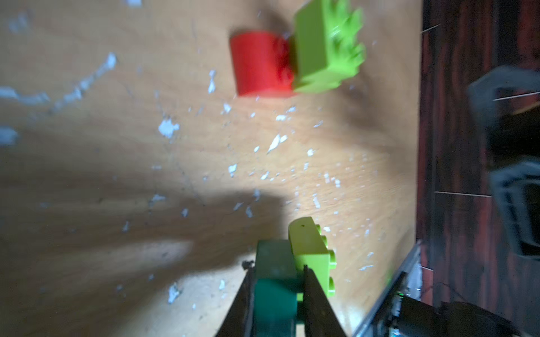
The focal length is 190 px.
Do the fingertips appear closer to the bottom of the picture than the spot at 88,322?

no

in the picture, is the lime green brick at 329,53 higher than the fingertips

yes

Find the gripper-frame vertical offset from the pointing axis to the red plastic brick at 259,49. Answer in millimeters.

up: 98 mm

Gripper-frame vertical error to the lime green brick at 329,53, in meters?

up: 0.094 m

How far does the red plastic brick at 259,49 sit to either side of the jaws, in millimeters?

left: 10 mm

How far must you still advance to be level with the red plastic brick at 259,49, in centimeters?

7.0 cm

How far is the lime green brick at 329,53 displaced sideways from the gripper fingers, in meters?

right: 0.026 m

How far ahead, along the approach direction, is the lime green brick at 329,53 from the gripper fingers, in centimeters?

4.5 cm

